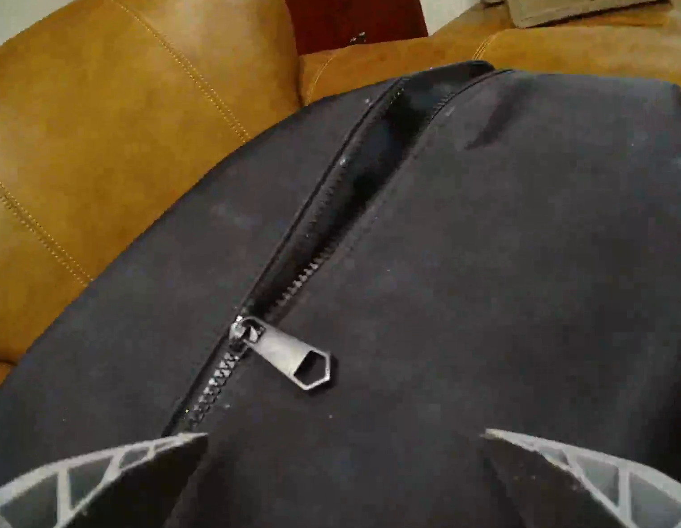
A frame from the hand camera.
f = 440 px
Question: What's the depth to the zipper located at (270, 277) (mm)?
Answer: 148 mm

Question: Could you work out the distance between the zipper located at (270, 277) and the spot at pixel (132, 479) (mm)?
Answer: 80 mm

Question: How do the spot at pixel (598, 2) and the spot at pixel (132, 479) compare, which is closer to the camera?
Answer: the spot at pixel (132, 479)

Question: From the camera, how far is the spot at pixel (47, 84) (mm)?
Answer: 516 mm

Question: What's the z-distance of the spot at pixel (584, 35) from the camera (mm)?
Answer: 475 mm

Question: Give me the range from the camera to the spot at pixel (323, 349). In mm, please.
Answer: 128 mm

